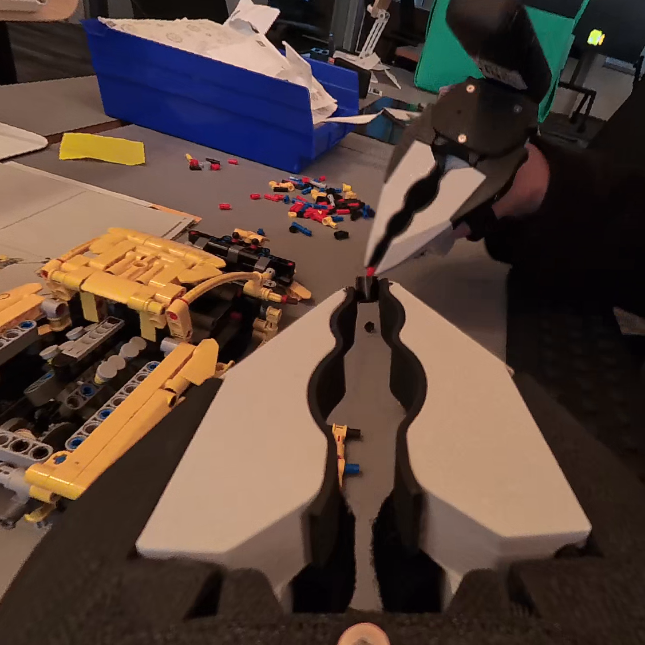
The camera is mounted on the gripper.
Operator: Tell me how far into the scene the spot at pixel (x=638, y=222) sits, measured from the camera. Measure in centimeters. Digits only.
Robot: 35
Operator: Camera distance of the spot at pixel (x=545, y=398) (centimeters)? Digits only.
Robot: 9
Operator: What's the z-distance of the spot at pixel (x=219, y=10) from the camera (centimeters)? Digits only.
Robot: 153
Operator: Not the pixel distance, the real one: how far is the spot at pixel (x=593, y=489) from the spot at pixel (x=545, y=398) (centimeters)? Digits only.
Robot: 2
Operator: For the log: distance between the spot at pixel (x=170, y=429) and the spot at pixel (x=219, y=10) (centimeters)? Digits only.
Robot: 178
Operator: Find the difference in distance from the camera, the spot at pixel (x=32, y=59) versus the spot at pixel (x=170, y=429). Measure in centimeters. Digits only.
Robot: 322
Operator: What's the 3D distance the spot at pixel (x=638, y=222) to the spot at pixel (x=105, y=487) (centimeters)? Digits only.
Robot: 41
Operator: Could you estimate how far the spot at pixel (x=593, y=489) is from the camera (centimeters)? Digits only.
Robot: 7
